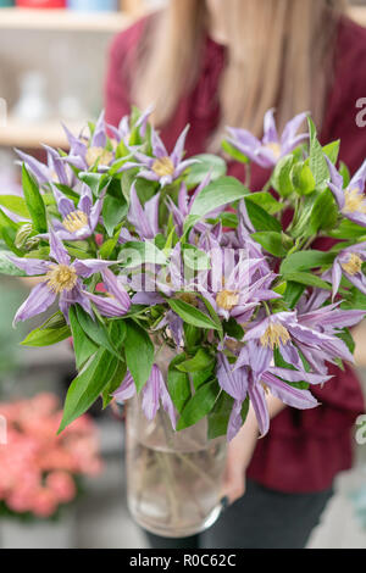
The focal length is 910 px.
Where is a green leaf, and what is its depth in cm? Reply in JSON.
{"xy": [88, 387], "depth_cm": 84.1}
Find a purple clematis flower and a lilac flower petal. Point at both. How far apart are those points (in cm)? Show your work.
Purple clematis flower: pixel (297, 340), depth ≈ 84.3 cm
Lilac flower petal: pixel (289, 393), depth ≈ 85.3 cm
Difference across the image ≈ 5.0 cm
Depth difference = 85.3 - 84.3 = 1.0 cm
Total distance = sqrt(difference across the image^2 + depth difference^2) = sqrt(5.0^2 + 1.0^2) = 5.1 cm
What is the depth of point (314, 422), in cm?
149.5
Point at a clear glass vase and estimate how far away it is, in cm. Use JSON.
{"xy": [172, 474], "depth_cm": 110.4}
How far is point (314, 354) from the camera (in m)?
0.86
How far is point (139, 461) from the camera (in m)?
1.14
